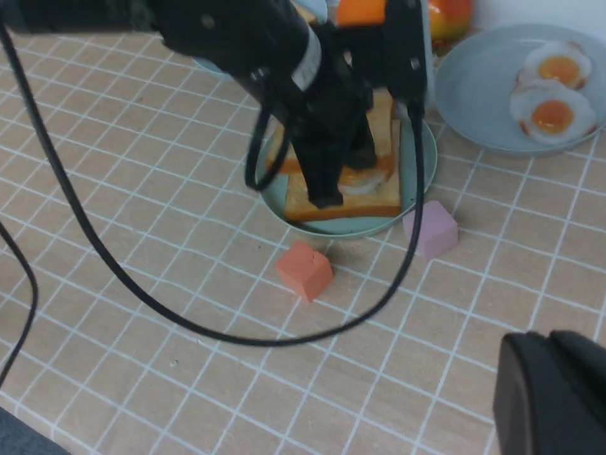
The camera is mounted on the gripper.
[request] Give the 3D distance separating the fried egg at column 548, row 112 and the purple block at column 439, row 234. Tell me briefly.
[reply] roughly 19 centimeters
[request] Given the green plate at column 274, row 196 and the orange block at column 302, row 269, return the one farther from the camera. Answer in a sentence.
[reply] That would be the green plate.
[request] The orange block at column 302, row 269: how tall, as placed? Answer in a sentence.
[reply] I'd say 3 centimeters.
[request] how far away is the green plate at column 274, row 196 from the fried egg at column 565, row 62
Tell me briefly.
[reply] Estimated: 34 centimeters.
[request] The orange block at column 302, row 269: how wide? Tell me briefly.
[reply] Best guess: 5 centimeters.
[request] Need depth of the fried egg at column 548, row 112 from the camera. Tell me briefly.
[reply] Close to 58 centimeters.
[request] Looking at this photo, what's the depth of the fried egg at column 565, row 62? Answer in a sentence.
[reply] It's 61 centimeters away.
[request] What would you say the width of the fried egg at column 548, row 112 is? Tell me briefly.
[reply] Probably around 7 centimeters.
